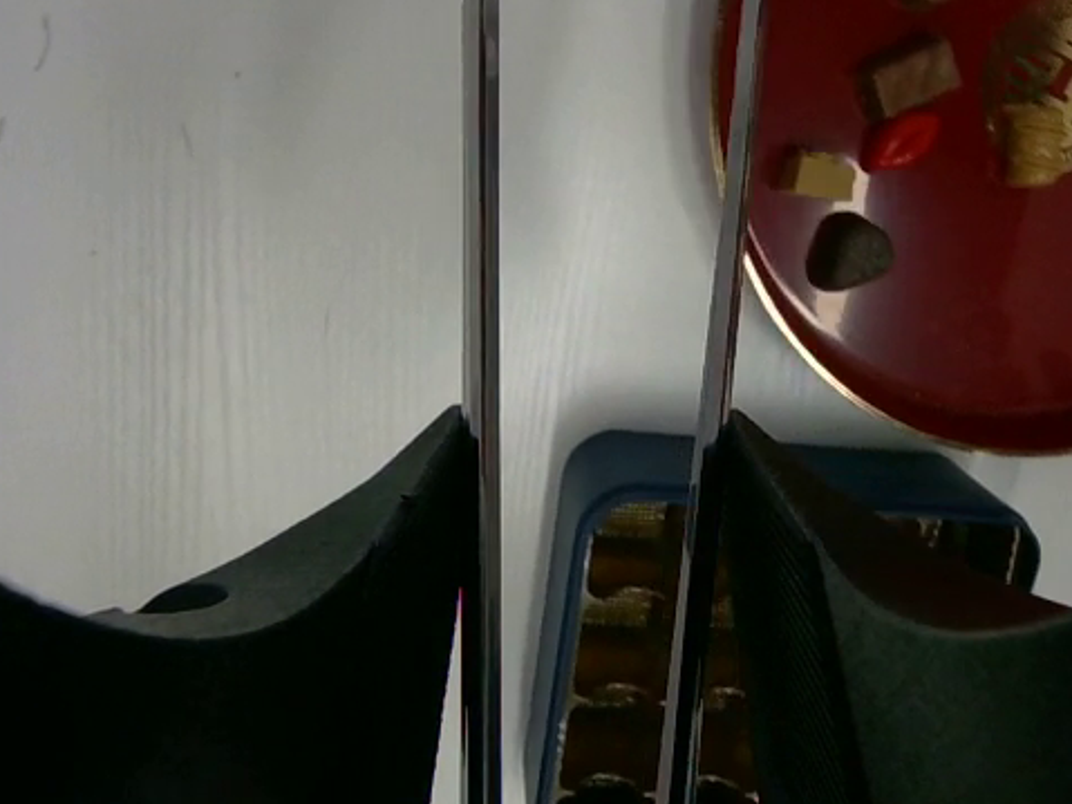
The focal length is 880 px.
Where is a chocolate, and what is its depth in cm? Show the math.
Location: (851, 249)
Endpoints: (809, 251), (894, 251)
Apparent size = 894 - 809 = 85 px
Physical size: about 3.2 cm
Depth = focal length * physical size / apparent size = 880 * 3.2 / 85 = 33.1 cm
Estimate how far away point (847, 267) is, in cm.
34.1
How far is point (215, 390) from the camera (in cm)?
33.5
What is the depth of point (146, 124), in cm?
30.8
